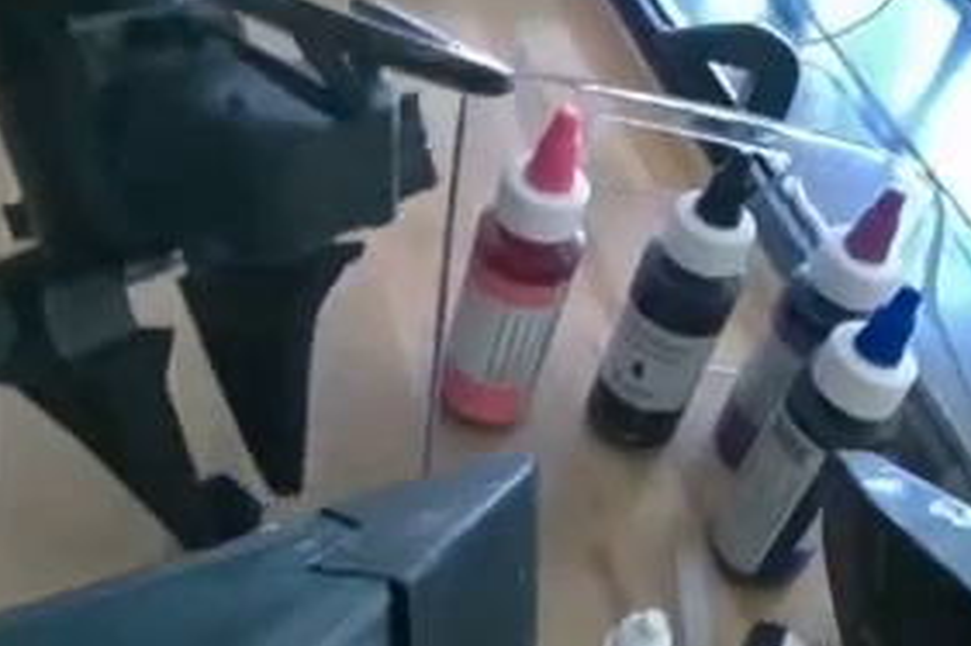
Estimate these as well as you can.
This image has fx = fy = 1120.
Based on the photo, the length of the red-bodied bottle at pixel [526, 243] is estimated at eleven centimetres.
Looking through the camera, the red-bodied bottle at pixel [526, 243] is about thirty-six centimetres away.
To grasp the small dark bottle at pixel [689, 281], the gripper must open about three centimetres.
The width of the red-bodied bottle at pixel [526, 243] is three centimetres.
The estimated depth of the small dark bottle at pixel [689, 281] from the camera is thirty-six centimetres.
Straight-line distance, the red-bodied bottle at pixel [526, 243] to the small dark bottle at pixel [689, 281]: five centimetres.
